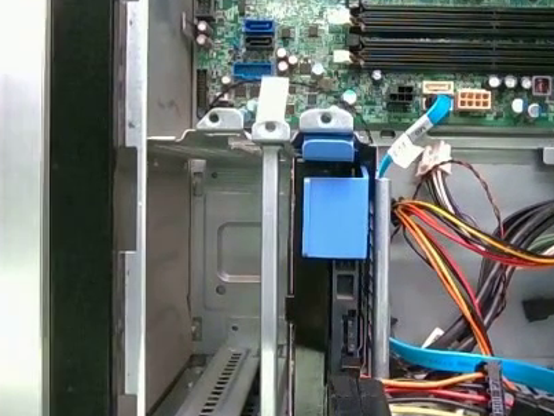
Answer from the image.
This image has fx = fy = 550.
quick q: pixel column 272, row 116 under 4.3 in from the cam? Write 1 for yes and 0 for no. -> 0
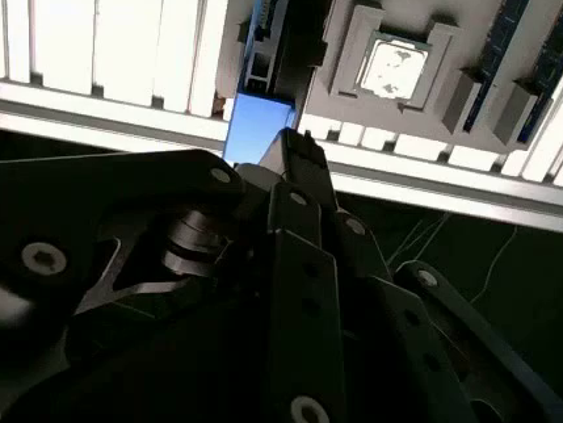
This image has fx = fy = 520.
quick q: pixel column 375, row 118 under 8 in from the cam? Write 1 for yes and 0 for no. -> 0
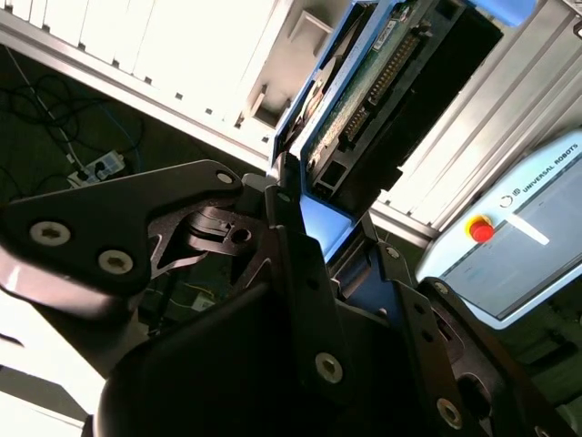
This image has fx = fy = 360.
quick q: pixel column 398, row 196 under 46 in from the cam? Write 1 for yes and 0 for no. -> 1
